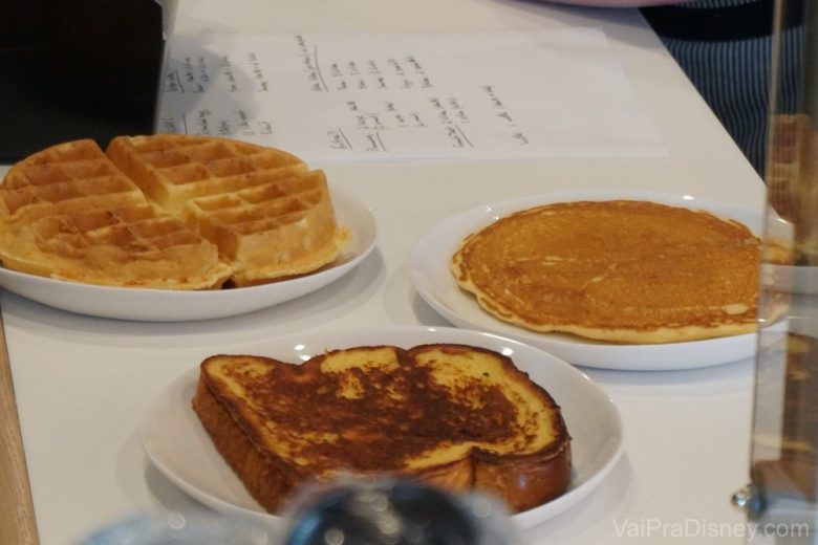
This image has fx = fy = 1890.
Camera-to-white round plate at <543, 368> range?
[1] 0.788 m
[2] 0.527 m
[3] 1.177 m

[1] 0.788 m

If I'm looking through this camera, how far away is the large pancake at <615, 271>?
[1] 1.349 m
[2] 0.869 m
[3] 0.560 m
[4] 2.093 m

[2] 0.869 m

Distance of the printed paper menu at <410, 95> from camera < 2.6 m?
[1] Yes
[2] No

[1] Yes

what is distance between the toasted bread crust at <445, 471> and the printed paper menu at <410, 95>
[1] 0.235 m
[2] 0.051 m
[3] 0.109 m
[4] 0.507 m

[4] 0.507 m

Less than 0.4 m from the camera: is that where the toasted bread crust at <445, 471> is?
[1] Yes
[2] No

[2] No

Tell me the distance from the viewpoint to the spot at pixel <763, 1>.
[1] 1.458 m
[2] 6.407 m
[3] 0.696 m
[4] 3.057 m

[1] 1.458 m

Estimate the real-world distance between the white round plate at <543, 368> and the large pancake at <615, 271>.
[1] 0.345 m
[2] 0.644 m
[3] 0.099 m
[4] 0.185 m

[3] 0.099 m

